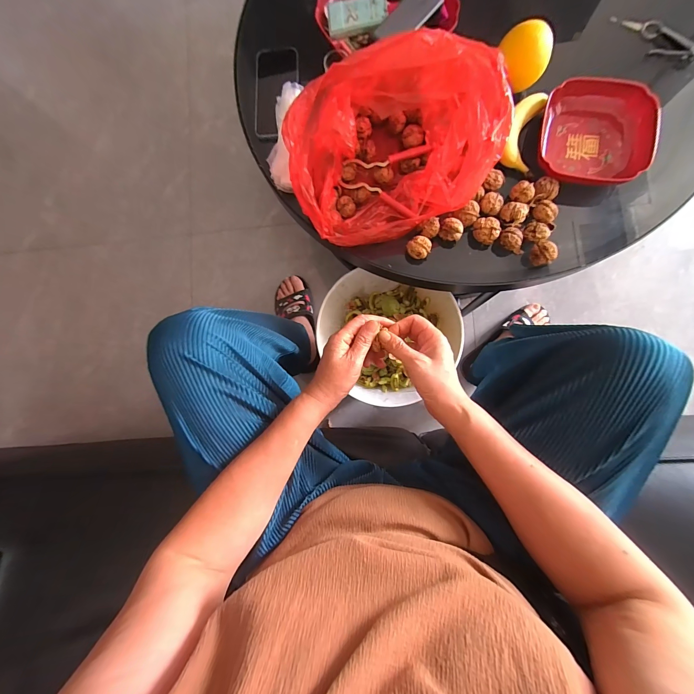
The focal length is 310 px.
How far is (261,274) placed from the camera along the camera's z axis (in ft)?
3.054

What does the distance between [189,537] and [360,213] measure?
1.584 ft

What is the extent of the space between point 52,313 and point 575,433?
145.9 centimetres

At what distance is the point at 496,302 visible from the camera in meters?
0.849

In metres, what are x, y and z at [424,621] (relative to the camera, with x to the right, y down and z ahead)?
(0.055, 0.195, 0.218)

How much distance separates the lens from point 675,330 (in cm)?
78.7

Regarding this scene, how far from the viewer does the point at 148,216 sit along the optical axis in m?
1.029

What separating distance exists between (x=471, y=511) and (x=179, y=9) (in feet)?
6.394

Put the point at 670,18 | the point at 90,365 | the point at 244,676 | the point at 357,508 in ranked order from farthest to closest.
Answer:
the point at 90,365, the point at 670,18, the point at 357,508, the point at 244,676

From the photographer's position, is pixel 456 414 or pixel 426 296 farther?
pixel 426 296

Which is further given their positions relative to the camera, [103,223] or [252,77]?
[103,223]

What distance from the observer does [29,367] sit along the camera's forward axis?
1.047 meters

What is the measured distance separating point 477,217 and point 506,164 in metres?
0.110

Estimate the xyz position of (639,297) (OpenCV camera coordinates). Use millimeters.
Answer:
(755, -127, 795)

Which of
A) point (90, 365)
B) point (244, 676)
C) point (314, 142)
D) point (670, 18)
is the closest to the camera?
point (244, 676)

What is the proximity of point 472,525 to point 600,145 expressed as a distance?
0.609 m

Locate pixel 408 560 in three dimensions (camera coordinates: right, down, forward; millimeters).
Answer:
(52, 180, 260)

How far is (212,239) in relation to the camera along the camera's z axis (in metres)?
0.951

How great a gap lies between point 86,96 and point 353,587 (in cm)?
174.2

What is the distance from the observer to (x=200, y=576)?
0.946 ft

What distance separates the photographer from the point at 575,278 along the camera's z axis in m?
0.817

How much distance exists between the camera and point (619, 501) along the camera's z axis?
1.092 feet

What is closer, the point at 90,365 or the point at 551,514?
the point at 551,514
